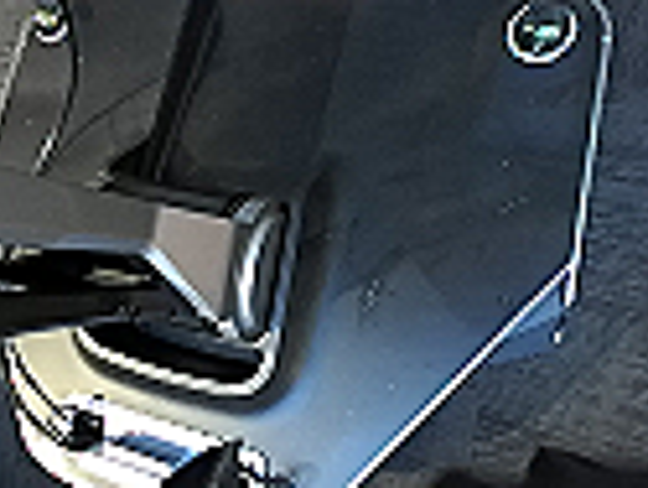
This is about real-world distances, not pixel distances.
From the spot at (422,111), how far is the spot at (272,433)? Tell me briefly.
Answer:
Just about 320 millimetres.
how far away is the spot at (448,350) from the camera in this shot
Tell me briefly.
Answer:
Its depth is about 378 millimetres.
between the spot at (178,246) and the spot at (272,433) which is further from camera
Tell me briefly.
Answer:
The farther one is the spot at (272,433).
Next: the spot at (142,90) or the spot at (287,407), which is closer to the camera? Tell me briefly.
Answer:
Closer: the spot at (287,407)
